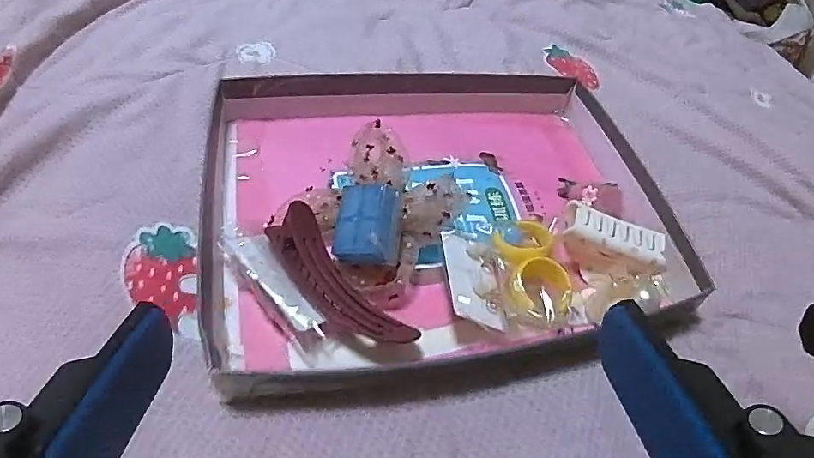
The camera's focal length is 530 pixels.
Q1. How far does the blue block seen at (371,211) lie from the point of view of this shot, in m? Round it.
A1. 0.29

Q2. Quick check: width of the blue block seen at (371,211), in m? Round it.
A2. 0.03

